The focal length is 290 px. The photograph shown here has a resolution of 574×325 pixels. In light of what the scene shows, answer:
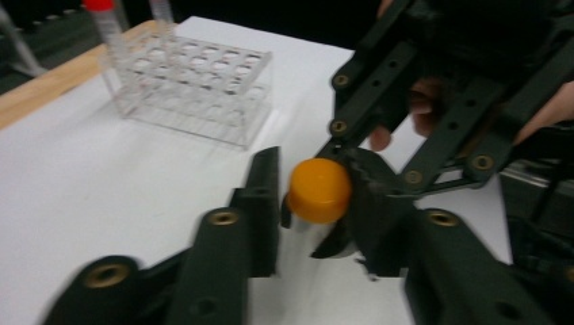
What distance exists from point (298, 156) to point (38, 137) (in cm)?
27.4

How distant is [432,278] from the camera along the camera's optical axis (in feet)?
0.192

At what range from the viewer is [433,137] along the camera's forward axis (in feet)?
0.363

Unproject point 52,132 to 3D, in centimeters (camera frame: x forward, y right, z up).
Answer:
(31.3, -25.3, 3.3)

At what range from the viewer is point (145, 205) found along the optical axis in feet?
0.844

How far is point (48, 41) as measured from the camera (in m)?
1.708

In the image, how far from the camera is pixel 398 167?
30.0 centimetres

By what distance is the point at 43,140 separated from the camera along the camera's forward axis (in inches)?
11.99

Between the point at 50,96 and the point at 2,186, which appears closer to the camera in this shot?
the point at 2,186

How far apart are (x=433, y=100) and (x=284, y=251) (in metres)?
0.151

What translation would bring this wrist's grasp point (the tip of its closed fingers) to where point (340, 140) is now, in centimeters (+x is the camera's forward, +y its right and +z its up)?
(1.8, 1.4, 1.8)

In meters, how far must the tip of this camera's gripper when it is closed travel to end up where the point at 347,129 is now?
0.032

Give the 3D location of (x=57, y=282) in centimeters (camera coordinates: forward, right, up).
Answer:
(20.9, -16.4, -8.5)

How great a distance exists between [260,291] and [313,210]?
141mm

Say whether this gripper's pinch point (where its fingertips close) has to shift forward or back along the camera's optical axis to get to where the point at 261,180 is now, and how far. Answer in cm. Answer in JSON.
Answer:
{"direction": "back", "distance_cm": 3.3}

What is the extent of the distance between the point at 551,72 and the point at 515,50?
0.014m

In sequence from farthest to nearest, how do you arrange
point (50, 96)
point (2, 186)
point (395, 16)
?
point (50, 96) > point (2, 186) > point (395, 16)

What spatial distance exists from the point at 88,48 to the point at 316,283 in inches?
78.76

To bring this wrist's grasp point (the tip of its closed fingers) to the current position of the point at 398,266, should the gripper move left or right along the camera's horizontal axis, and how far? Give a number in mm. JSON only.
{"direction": "right", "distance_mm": 20}

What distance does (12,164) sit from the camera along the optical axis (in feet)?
0.919

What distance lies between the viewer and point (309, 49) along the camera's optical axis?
47.0cm

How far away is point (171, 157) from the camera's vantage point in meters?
0.297

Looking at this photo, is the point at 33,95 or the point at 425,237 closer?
the point at 425,237

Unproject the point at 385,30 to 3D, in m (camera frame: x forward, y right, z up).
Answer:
(0.131, 0.044, 0.059)

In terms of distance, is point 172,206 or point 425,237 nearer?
point 425,237

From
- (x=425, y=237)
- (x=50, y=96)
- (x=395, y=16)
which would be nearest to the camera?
(x=425, y=237)

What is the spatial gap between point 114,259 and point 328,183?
65 millimetres
